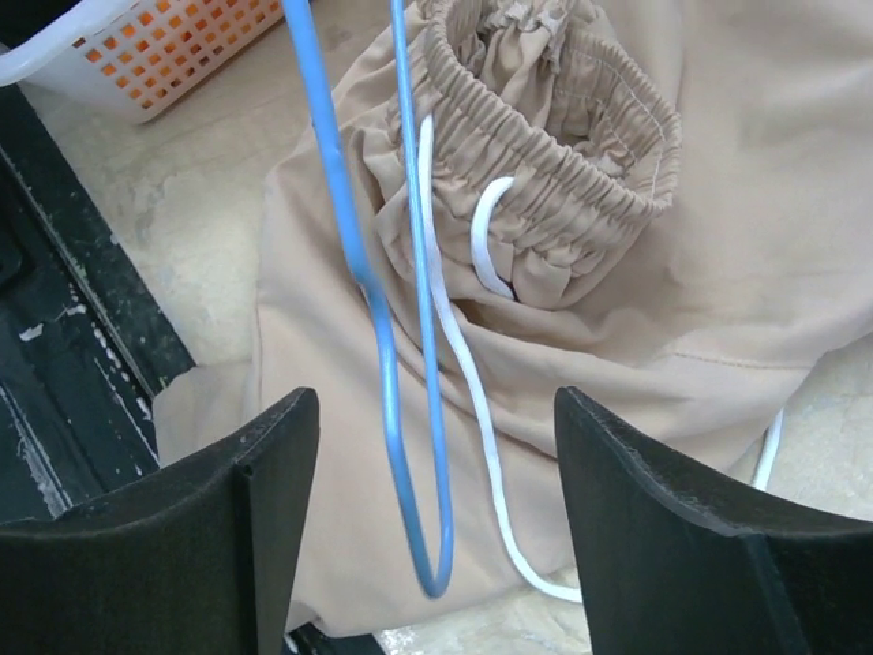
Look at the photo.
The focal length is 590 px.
Turned upside down, would this picture show the white drawstring at <561, 592> on the gripper's right?
No
To blur out the part of the basket at <127, 51> for privacy, which half of the image should I blur, right or left?
Left
